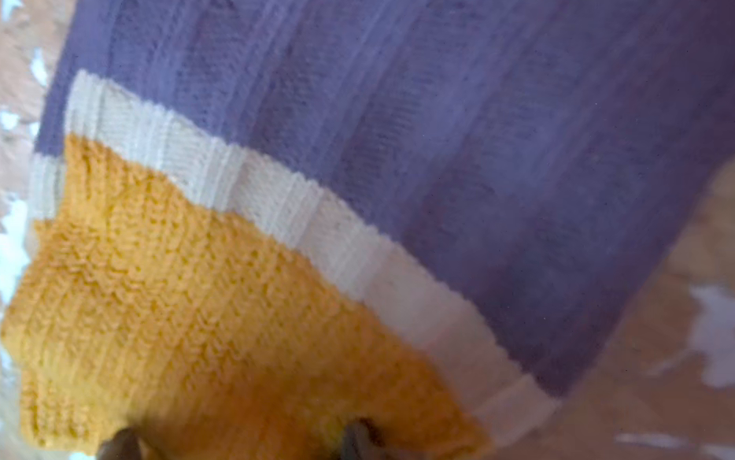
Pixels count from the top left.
Measured from the camera, the surface at (66, 320) is 8.7 centimetres away.
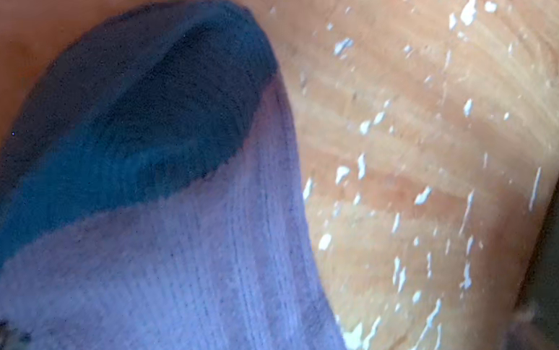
Measured from the camera, the surface at (329, 43) is 14.4 centimetres away.
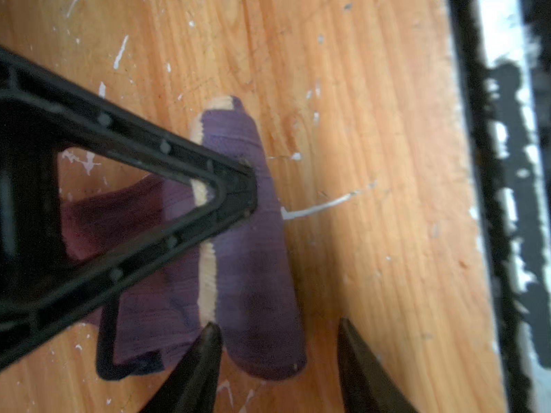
Measured from the camera, the surface at (68, 389) is 19.8 centimetres away.
